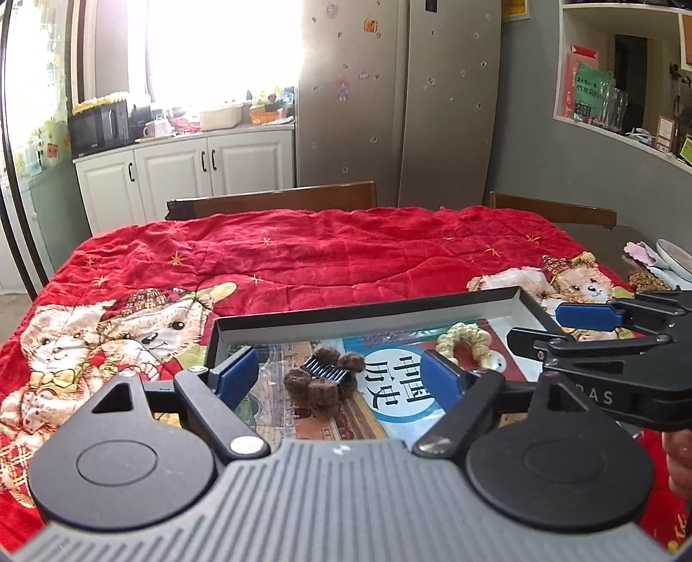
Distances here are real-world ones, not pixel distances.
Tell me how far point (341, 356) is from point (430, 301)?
11.4cm

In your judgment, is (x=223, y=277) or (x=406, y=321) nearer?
(x=406, y=321)

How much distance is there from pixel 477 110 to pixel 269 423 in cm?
148.7

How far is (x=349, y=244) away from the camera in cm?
44.7

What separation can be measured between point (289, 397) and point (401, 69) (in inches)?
51.39

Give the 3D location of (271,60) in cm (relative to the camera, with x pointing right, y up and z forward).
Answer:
(-44.1, 132.9, 164.7)

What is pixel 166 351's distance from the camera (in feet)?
0.897

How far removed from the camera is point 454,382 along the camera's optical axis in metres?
0.104

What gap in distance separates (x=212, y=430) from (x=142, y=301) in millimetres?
340

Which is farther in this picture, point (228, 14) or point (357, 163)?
point (228, 14)

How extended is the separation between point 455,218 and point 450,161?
946 millimetres

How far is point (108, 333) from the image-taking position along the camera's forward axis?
0.284 m

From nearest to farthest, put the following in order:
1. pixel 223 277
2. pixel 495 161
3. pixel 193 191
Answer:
pixel 223 277, pixel 495 161, pixel 193 191

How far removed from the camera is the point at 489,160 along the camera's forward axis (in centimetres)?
145.1

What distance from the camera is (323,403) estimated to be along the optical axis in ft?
0.705

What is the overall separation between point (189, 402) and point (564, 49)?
148.8cm

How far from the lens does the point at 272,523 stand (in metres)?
0.038

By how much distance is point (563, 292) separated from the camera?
0.372 metres

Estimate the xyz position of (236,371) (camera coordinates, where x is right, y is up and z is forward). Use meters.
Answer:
(-0.043, -0.039, 0.120)

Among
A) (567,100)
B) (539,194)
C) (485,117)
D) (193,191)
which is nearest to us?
(567,100)

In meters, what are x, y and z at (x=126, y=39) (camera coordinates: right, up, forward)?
(-1.377, 1.494, 1.270)

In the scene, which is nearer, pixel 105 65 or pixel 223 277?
pixel 223 277

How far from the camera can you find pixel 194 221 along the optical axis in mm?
492
